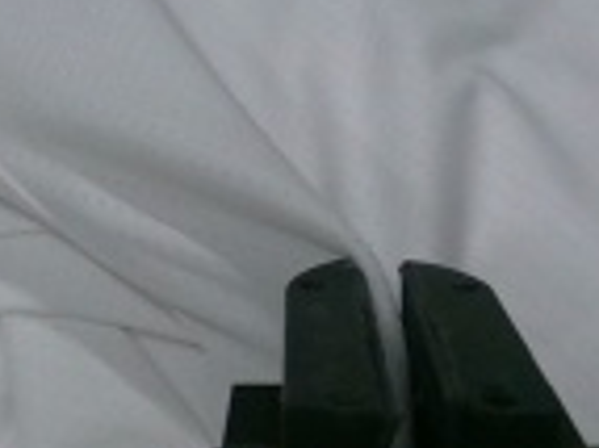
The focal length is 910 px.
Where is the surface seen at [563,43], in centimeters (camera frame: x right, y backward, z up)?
(5.2, -18.3, 3.6)

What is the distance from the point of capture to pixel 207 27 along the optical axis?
0.594 ft

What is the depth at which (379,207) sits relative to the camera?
159 mm

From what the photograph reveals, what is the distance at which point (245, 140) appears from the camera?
6.15 inches

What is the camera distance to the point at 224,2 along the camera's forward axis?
185mm

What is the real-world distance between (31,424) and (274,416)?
52 mm

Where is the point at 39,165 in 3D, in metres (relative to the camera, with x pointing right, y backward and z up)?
(-0.045, -0.159, 0.010)

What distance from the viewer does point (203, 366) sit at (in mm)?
135

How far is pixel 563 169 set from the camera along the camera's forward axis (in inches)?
6.48

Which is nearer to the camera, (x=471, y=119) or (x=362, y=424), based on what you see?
(x=362, y=424)

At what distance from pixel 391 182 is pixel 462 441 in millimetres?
89

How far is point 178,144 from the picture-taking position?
154mm

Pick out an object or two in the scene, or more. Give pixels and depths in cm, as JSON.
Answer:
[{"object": "cloth", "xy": [253, 27], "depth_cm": 18.1}]

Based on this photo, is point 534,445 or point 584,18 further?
point 584,18

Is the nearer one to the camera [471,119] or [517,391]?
[517,391]

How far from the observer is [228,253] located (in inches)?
5.70

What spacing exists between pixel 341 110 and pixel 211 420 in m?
0.067

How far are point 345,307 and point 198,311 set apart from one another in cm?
5.0
